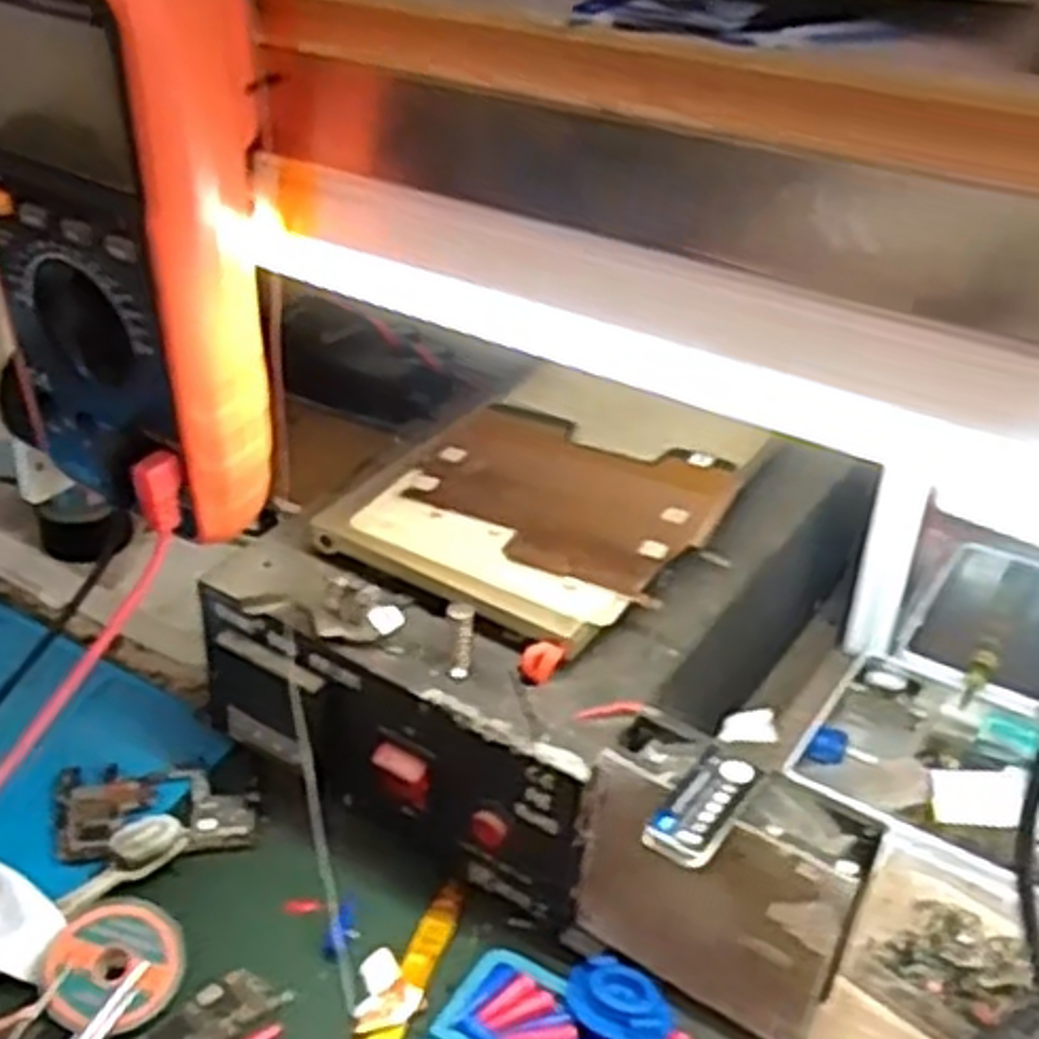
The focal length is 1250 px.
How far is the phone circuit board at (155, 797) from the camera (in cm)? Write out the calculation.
Endpoints: (54, 816), (257, 810)
True size ≈ 7.7 cm
Size in the image = √((257 - 54)² + (816 - 810)²) = 203 px
Distance = focal length · true size / size in the image = 1250 · 7.7 / 203 = 47.4 cm
